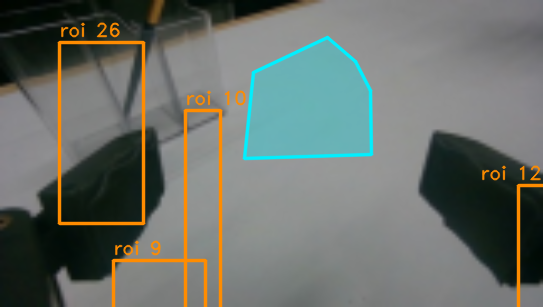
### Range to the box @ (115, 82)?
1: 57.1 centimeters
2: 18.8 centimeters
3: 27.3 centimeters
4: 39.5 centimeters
2

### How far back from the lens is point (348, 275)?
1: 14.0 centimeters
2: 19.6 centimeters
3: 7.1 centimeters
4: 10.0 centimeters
1

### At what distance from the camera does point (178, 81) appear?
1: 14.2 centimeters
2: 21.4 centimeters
2

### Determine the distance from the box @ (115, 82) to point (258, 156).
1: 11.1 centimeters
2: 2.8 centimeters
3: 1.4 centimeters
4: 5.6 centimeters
1

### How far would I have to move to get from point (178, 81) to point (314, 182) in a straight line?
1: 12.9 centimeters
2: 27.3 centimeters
1

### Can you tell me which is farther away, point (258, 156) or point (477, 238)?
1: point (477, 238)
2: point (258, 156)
2

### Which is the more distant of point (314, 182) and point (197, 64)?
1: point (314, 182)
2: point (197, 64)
2

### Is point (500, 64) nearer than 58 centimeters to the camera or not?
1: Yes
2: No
1

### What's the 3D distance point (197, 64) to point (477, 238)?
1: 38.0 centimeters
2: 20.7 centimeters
2

